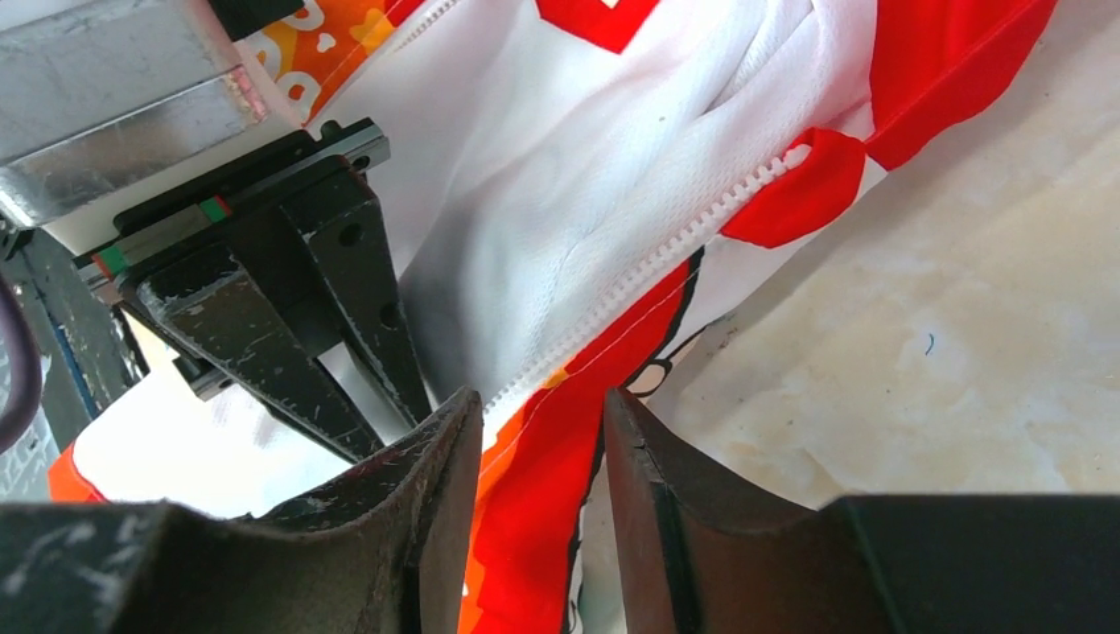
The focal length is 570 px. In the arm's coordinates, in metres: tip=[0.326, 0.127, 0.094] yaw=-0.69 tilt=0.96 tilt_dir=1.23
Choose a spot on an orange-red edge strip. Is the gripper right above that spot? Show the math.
Orange-red edge strip: at (528, 528)
Spot straight below the gripper: (555, 397)
Offset right in the image ~ -0.018 m
Offset up in the image ~ -0.044 m
Image right, in the arm's axes = (cos(yaw), sin(yaw)) = (cos(-0.69), sin(-0.69)) = (0.771, -0.637)
Image up, in the arm's axes = (-sin(yaw), cos(yaw)) = (0.637, 0.771)
Move = offset right * image right + offset up * image up = -0.018 * (0.771, -0.637) + (-0.044) * (0.637, 0.771) = (-0.042, -0.022) m
Target = tip + move = (0.326, 0.127) + (-0.042, -0.022) = (0.284, 0.105) m
Length of the move = sqrt((-0.042)**2 + (-0.022)**2) = 0.047 m
Lined up (within 0.02 m)? 0.047 >= 0.02, so no
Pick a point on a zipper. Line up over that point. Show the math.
Zipper: at (687, 231)
Spot straight below the gripper: (555, 397)
Offset right in the image ~ 0.036 m
Offset up in the image ~ 0.043 m
Image right, in the arm's axes = (cos(yaw), sin(yaw)) = (cos(-0.69), sin(-0.69)) = (0.771, -0.637)
Image up, in the arm's axes = (-sin(yaw), cos(yaw)) = (0.637, 0.771)
Move = offset right * image right + offset up * image up = 0.036 * (0.771, -0.637) + 0.043 * (0.637, 0.771) = (0.055, 0.010) m
Target = tip + move = (0.326, 0.127) + (0.055, 0.010) = (0.381, 0.137) m
Length of the move = sqrt(0.055**2 + 0.010**2) = 0.056 m
Already lined up (within 0.02 m)? 0.056 >= 0.02, so no
